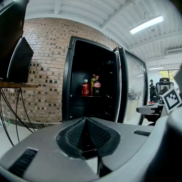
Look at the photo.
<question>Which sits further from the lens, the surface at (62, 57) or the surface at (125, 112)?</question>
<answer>the surface at (62, 57)</answer>
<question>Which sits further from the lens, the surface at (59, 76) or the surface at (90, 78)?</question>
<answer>the surface at (59, 76)</answer>
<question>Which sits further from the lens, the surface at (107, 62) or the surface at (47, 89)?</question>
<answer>the surface at (47, 89)</answer>
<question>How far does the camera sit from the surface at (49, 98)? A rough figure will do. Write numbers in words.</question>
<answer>twenty-six inches</answer>
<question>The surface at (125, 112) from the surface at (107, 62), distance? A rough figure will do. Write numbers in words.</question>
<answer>fifteen inches</answer>
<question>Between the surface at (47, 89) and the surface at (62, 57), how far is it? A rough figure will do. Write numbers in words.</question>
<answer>twenty-two inches</answer>
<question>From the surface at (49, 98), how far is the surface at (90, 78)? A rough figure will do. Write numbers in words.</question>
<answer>twenty-six inches</answer>
